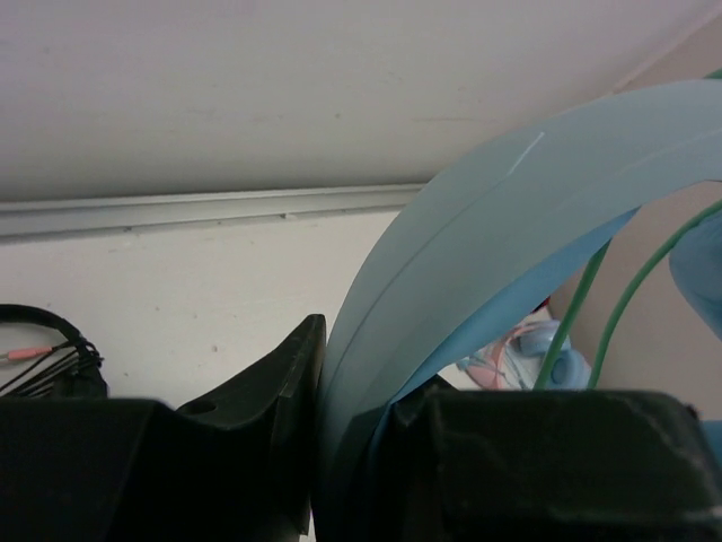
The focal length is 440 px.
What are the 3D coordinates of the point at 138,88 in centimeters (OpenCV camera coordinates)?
(-22.2, -18.5, 42.8)

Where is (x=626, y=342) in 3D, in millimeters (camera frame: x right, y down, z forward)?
(485, 122, 807)

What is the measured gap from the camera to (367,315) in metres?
0.08

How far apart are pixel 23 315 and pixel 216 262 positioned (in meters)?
0.21

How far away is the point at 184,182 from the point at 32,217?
0.583 feet

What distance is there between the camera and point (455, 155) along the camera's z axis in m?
0.79

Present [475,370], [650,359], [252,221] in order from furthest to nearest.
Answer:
[650,359], [475,370], [252,221]

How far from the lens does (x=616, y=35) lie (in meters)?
0.60

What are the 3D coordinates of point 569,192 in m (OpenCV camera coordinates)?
(0.030, -0.012, 0.064)

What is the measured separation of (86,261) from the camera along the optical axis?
1.638ft

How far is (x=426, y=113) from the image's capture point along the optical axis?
0.63 metres

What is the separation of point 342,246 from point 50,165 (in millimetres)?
378

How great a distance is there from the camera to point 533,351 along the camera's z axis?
74.8cm

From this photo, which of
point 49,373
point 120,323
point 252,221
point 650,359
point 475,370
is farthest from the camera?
point 650,359

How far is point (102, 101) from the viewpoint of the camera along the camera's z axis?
0.43 meters

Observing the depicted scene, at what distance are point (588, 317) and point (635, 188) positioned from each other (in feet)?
2.95

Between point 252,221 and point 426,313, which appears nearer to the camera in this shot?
point 426,313

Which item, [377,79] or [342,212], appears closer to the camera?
[377,79]

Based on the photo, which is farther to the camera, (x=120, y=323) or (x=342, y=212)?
(x=342, y=212)

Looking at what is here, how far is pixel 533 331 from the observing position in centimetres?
74.4

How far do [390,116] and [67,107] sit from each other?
38.2 centimetres

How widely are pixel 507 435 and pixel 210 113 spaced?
21.03 inches

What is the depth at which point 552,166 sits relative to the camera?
0.07 metres
